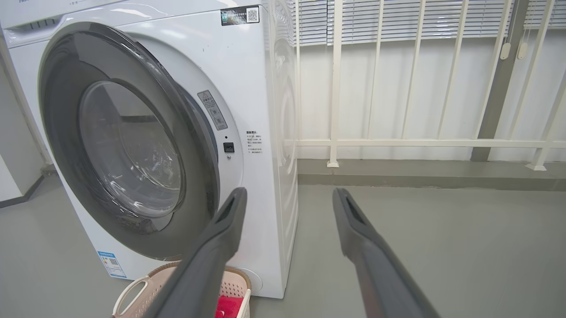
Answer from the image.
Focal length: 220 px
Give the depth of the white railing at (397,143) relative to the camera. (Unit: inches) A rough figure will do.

53 in.

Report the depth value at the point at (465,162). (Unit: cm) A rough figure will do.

140 cm.

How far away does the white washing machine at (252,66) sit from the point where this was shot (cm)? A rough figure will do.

40 cm.

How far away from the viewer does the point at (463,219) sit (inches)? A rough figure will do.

38 in.

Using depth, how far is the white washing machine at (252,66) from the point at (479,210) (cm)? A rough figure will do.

125 cm.

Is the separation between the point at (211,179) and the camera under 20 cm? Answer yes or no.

No.

